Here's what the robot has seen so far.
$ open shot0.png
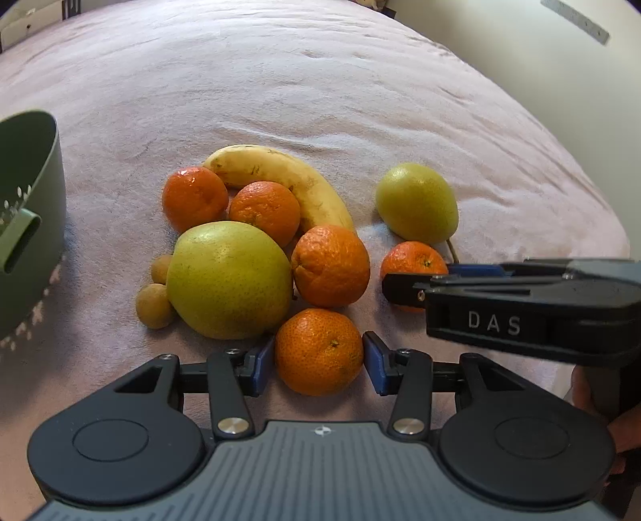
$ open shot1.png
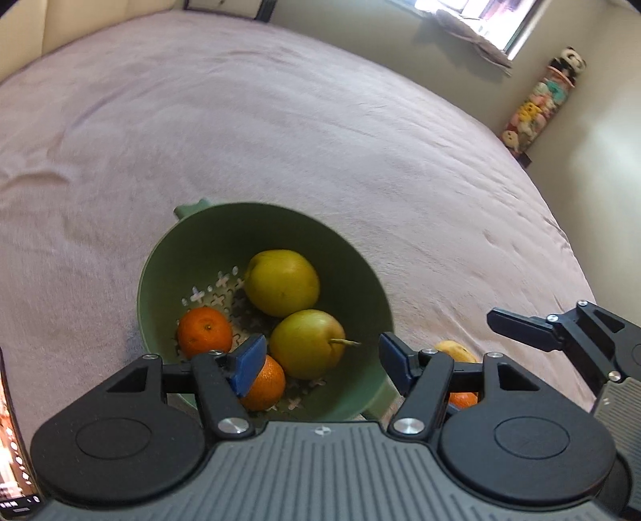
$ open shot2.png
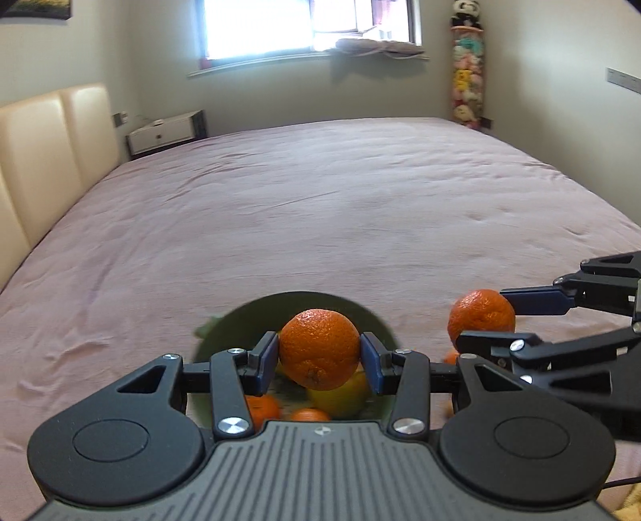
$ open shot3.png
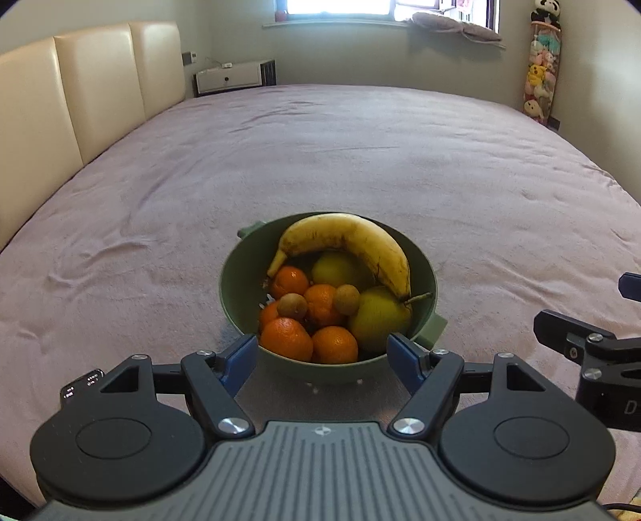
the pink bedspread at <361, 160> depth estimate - 611 mm
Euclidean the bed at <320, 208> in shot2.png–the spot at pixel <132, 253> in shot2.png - 434 mm
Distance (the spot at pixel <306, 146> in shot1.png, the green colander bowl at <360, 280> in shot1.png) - 313 mm
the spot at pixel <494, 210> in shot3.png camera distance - 464 mm
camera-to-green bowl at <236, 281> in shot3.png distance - 281 mm
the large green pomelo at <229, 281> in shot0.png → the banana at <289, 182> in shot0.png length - 100 mm
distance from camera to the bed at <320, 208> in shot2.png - 646 mm
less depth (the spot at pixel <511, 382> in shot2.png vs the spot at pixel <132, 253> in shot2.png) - the spot at pixel <511, 382> in shot2.png
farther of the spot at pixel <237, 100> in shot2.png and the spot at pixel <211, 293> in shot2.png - the spot at pixel <237, 100> in shot2.png
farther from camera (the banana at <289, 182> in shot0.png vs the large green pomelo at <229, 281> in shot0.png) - the banana
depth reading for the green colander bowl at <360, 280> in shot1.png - 271 mm
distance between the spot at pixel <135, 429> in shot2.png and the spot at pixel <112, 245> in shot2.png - 736 mm
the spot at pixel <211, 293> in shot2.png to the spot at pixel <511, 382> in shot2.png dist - 441 mm
